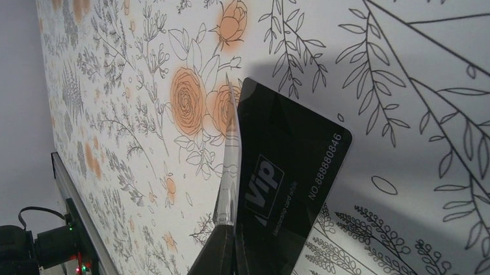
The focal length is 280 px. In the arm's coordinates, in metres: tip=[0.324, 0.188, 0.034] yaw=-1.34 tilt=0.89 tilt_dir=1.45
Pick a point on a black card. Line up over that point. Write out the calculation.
Black card: at (287, 169)
Where the gripper would land: (286, 216)
Error right in the image ~ 0.000 m
Error up in the image ~ 0.018 m
Image right, in the arm's axes = (cos(yaw), sin(yaw)) = (cos(-1.34), sin(-1.34)) = (0.229, -0.973)
Image up, in the arm's axes = (-sin(yaw), cos(yaw)) = (0.973, 0.229)
Move = error right * image right + error up * image up = 0.000 * (0.229, -0.973) + 0.018 * (0.973, 0.229) = (0.018, 0.004) m
New position = tip + move = (0.324, 0.188) + (0.018, 0.004) = (0.342, 0.192) m
Length of the move = sqrt(0.018**2 + 0.004**2) = 0.018 m
Lined up to begin with (within 0.02 m)? 0.018 < 0.02, so yes
